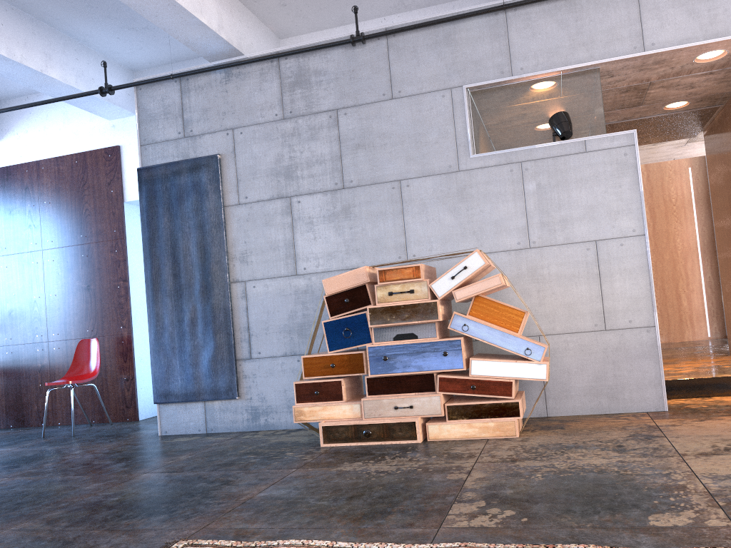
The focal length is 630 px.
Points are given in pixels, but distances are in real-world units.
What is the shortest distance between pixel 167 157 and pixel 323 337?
2.28 metres

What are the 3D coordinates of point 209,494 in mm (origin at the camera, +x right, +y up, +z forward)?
(-1005, -1139, 3476)

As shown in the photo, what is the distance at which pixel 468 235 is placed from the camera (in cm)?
514

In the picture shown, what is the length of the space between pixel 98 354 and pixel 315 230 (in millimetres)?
3126

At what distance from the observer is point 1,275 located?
763 centimetres

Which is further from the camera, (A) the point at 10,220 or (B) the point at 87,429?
(A) the point at 10,220

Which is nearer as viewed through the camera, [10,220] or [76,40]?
[76,40]

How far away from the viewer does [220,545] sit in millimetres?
2534

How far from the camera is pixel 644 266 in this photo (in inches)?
189

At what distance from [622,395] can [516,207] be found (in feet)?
5.48

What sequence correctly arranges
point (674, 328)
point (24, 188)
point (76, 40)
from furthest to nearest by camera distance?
1. point (674, 328)
2. point (24, 188)
3. point (76, 40)

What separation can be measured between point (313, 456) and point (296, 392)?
0.65 metres

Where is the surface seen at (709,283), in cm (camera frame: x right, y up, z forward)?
(460, 6, 916)

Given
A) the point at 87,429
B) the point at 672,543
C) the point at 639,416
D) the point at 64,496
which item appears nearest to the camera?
the point at 672,543

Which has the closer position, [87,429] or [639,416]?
[639,416]

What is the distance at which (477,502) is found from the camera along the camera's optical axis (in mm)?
2879

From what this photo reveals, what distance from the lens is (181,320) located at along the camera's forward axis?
5.77 metres

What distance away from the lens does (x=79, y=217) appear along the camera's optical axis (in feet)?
24.1

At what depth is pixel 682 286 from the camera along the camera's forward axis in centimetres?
926

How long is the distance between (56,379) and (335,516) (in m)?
5.81

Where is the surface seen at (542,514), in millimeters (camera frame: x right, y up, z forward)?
(627, -945, 2629)

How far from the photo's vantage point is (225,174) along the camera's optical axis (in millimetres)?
5736

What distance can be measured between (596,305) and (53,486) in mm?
4004
